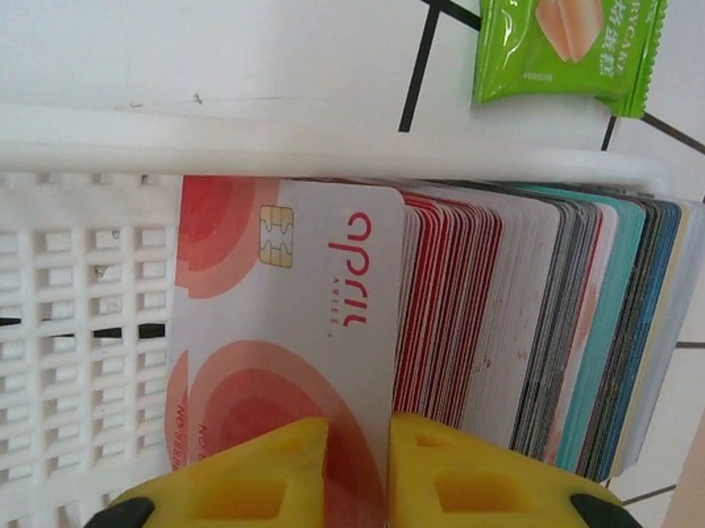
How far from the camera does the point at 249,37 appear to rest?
4.61 inches

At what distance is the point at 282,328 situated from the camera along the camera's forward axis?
0.301 feet

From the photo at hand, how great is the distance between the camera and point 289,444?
0.079 m

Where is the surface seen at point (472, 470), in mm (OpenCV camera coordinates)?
(16, 28, 72)

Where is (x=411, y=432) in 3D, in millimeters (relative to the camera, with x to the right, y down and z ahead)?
(9, 26, 81)

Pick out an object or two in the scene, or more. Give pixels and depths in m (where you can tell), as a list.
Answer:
- white tray (42, 325): 0.107 m
- cards (530, 312)

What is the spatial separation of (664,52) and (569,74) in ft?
0.273

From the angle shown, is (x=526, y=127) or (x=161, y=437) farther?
(x=526, y=127)

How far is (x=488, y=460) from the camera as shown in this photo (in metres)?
0.073

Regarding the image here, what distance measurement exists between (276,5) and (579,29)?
0.094m

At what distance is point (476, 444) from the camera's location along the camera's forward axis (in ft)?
0.252

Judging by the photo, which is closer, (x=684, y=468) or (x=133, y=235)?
(x=133, y=235)

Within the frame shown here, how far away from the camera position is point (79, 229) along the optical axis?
0.107 meters

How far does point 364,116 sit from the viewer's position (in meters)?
0.139

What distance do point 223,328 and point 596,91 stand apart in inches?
5.57

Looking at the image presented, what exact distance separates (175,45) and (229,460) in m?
0.085

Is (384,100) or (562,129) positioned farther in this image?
(562,129)

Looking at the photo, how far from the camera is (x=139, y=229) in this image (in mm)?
112
